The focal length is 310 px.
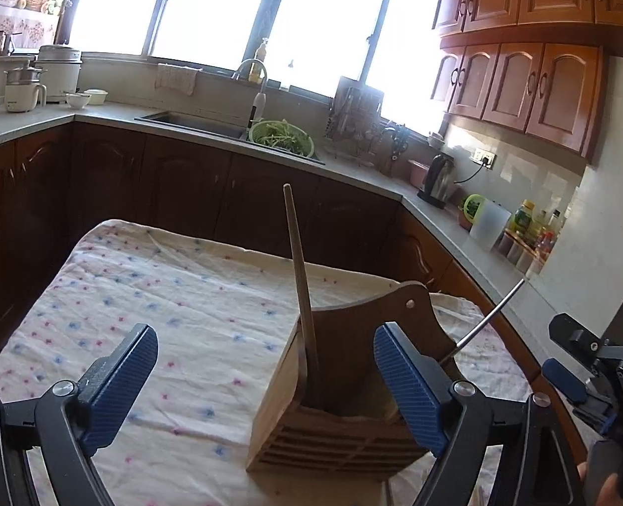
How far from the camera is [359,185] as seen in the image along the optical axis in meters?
1.204

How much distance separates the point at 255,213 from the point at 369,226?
479mm

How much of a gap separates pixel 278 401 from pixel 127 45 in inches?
81.23

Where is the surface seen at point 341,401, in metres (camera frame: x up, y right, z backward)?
(-0.123, 0.028, -0.235)

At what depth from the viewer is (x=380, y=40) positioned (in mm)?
1542

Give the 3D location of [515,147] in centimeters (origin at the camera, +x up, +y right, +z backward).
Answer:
(50.4, 105.2, -123.3)

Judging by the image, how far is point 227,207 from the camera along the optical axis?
1.176 metres

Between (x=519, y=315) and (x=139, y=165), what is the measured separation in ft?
4.352

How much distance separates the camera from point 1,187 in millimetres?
565

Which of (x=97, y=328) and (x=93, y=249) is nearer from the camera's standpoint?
(x=97, y=328)

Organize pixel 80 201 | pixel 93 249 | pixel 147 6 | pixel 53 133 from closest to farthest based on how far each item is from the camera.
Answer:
pixel 93 249
pixel 53 133
pixel 80 201
pixel 147 6

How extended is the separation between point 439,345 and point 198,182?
1087 mm

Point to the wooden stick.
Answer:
(300, 284)

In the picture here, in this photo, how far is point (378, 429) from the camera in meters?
0.178

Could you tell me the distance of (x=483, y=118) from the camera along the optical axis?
112.9 centimetres

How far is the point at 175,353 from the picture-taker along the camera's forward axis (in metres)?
0.292

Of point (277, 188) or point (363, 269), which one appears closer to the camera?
point (277, 188)

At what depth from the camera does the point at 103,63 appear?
1.198 m
